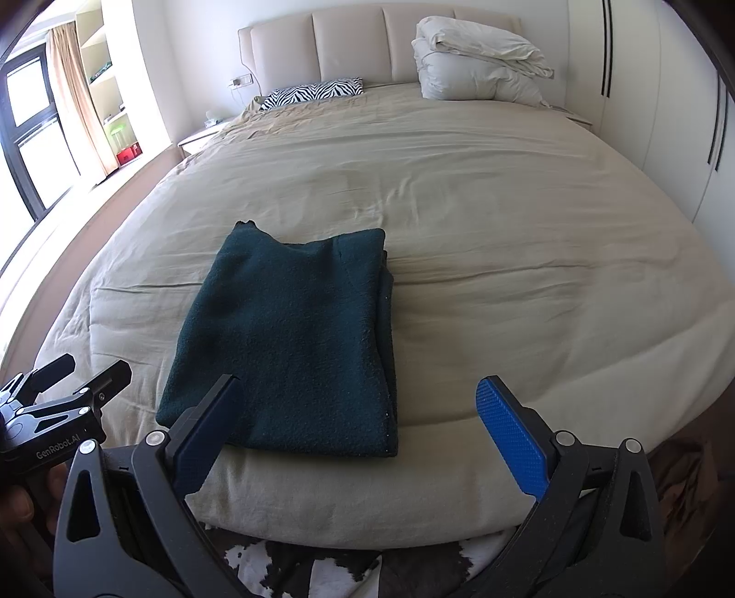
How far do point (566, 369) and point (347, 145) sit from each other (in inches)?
27.55

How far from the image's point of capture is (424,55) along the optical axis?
3.296 feet

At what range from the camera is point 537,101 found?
95.1 cm

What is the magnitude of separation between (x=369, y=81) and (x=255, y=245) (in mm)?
1672

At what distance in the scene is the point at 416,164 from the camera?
22.03 inches

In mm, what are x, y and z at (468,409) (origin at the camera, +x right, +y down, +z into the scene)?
(98, 104, 234)

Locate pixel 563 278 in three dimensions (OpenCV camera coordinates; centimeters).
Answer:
(26.8, -2.2, 30.7)

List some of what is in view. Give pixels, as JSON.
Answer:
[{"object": "cowhide rug", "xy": [299, 566]}]

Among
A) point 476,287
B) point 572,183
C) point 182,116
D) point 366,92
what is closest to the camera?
point 476,287

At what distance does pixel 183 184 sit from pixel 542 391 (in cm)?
94.4

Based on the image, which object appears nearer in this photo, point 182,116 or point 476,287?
point 476,287

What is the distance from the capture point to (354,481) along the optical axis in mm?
202

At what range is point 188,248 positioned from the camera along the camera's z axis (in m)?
0.44

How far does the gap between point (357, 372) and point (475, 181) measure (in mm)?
447

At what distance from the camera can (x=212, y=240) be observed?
0.45m

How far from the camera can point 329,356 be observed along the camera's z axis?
0.794ft

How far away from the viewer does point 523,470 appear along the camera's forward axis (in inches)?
2.56
